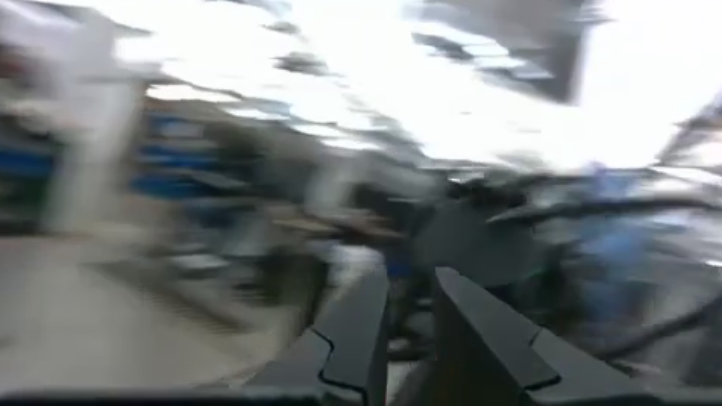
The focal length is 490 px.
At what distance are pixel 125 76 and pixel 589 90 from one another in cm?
358.2

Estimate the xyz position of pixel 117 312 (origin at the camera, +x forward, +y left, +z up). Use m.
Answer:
(3.154, 1.562, -0.705)

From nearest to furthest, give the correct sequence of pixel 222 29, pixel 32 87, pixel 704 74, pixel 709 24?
pixel 709 24
pixel 704 74
pixel 32 87
pixel 222 29

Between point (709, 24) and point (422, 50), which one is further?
point (422, 50)

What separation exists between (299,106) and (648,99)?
2.660 metres

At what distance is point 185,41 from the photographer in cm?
399.2

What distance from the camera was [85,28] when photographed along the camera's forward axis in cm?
366.3

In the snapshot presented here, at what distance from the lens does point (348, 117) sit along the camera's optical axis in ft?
13.661

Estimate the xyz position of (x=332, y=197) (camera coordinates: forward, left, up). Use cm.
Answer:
(425.1, 24.1, 4.7)

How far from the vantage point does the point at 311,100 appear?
4.150m

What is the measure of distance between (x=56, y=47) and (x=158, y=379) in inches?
101.04

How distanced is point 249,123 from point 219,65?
1.764 ft

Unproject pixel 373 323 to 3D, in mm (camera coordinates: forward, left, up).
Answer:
(76, -2, -19)

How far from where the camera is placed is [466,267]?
247mm

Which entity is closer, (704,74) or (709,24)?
(709,24)

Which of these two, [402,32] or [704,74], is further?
[402,32]

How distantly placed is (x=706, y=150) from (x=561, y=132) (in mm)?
977

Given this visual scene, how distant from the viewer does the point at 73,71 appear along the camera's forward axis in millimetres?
3683

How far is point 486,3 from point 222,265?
9.720 feet

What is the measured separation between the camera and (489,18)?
3.507 metres

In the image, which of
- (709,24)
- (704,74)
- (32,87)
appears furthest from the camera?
(32,87)

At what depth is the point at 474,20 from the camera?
354.6cm

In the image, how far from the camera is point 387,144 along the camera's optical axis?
4198mm
